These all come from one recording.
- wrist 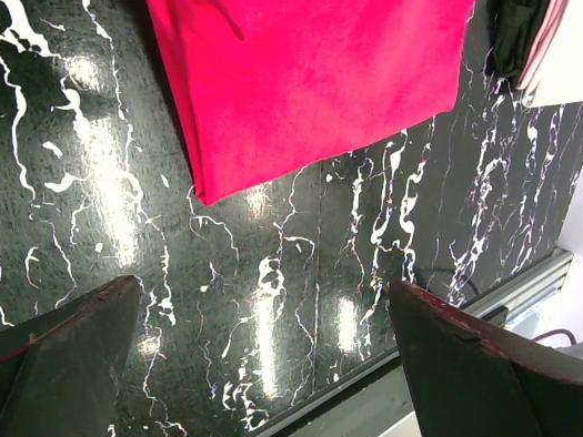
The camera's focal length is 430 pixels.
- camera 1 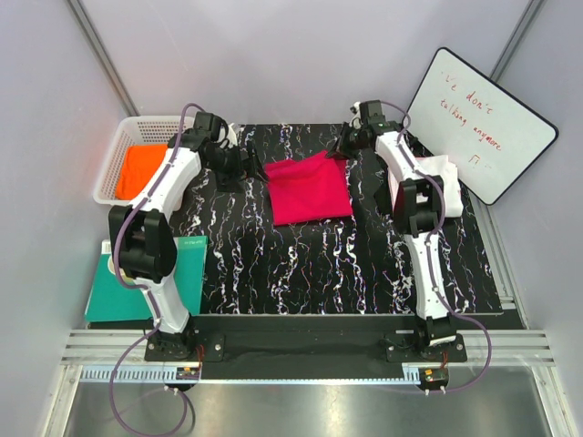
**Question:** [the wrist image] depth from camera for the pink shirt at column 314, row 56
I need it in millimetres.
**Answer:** 271

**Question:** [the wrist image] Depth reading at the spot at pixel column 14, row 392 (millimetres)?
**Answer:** 73

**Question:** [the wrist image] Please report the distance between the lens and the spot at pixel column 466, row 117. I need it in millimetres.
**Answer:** 448

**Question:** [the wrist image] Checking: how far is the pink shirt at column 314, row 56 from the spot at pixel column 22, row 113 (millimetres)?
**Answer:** 169

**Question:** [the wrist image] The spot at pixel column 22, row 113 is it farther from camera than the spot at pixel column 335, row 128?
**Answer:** No.

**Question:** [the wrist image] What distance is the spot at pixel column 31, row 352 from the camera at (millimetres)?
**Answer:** 79

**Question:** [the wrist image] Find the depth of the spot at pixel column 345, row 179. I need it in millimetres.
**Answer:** 377

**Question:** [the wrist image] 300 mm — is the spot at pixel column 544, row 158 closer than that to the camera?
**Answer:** No.

